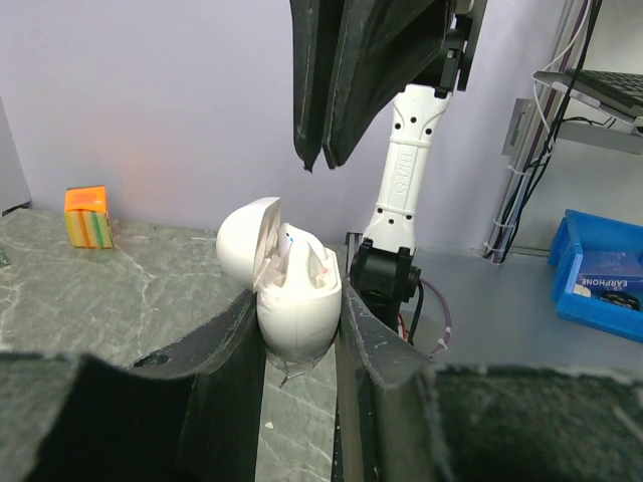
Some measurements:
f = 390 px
**Quick one: point (448, 176) nearer the lens than point (373, 53)? Return a boolean.**
false

**Where along the depth axis is point (275, 269), counting from the camera? Measure in cm.**
11.3 centimetres

**Which is nearer to the camera, would you say: point (541, 318) or point (472, 264)?**
point (541, 318)

**Compared with point (204, 270), is point (54, 317) closer to the camera? Return a boolean.**
true

